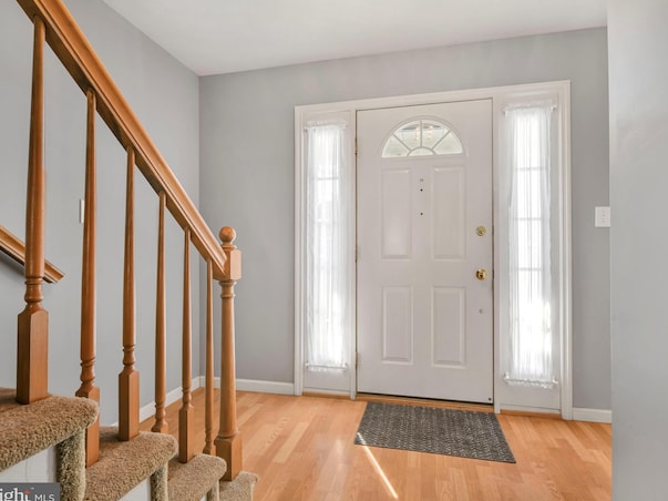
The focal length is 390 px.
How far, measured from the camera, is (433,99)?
9.27ft

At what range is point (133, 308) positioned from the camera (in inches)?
43.2

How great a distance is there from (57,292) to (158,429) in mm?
1178

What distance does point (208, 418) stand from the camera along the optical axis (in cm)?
150

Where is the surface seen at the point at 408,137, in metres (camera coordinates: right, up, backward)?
(0.55, 0.84, -2.91)

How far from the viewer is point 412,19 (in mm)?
2471

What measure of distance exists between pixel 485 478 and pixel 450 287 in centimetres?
123

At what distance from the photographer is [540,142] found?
2.67m

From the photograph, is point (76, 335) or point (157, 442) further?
point (76, 335)

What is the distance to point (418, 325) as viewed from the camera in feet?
9.46

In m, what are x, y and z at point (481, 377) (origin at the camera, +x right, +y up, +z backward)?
(1.04, -0.89, -2.78)

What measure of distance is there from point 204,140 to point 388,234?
5.65ft

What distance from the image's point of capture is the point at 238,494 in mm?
1523

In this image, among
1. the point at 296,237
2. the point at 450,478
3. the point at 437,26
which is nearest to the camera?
the point at 450,478

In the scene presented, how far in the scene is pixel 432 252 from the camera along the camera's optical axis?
112 inches

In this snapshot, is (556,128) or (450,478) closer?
(450,478)

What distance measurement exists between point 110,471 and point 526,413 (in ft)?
8.58

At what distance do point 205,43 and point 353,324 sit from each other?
230 cm

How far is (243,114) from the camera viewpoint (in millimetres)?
3164

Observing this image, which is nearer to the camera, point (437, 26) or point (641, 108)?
point (641, 108)

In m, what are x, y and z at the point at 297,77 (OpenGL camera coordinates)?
(-0.29, 1.37, -3.06)

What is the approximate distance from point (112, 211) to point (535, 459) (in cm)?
278

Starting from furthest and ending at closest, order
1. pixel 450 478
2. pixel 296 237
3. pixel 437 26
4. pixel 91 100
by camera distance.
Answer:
pixel 296 237
pixel 437 26
pixel 450 478
pixel 91 100
